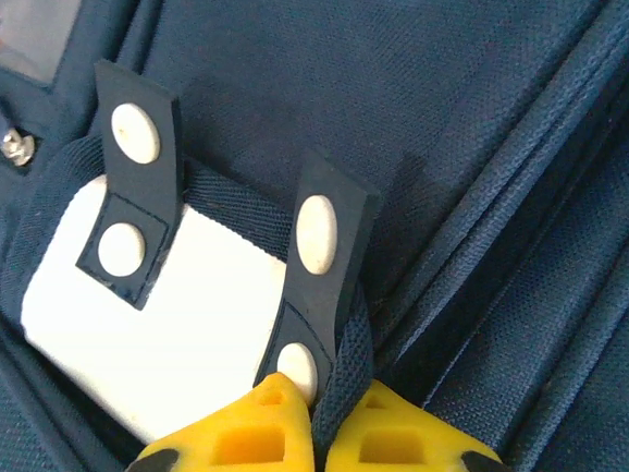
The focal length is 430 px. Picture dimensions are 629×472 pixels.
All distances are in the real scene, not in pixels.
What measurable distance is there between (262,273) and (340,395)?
0.036m

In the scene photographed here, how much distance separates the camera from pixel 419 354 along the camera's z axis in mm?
87

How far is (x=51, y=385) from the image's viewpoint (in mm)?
115

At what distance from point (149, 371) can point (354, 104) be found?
0.267 feet

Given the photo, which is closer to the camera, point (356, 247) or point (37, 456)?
point (356, 247)

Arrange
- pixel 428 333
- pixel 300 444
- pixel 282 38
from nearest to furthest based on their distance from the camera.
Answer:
pixel 300 444
pixel 428 333
pixel 282 38

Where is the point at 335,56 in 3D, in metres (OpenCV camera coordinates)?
(0.005, -0.044, 0.106)

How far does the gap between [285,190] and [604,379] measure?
0.261 ft

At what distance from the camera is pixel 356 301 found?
0.263 feet

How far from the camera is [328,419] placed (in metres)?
0.070

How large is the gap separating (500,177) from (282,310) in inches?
1.93

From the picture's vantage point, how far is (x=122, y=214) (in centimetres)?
11.2

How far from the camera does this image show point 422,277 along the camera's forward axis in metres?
0.079

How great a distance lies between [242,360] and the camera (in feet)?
0.313

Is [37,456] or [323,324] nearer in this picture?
[323,324]

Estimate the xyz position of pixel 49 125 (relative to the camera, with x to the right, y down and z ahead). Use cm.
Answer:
(-8.9, -3.7, 14.4)

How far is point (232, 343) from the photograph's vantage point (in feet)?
0.317

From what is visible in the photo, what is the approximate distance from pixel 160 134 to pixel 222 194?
19 mm

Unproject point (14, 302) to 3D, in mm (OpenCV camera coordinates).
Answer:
(-88, 19, 125)

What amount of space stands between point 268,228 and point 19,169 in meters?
0.101

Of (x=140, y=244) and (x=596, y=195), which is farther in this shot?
(x=140, y=244)

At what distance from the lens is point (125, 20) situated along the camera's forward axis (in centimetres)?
14.3

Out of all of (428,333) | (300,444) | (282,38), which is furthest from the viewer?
(282,38)
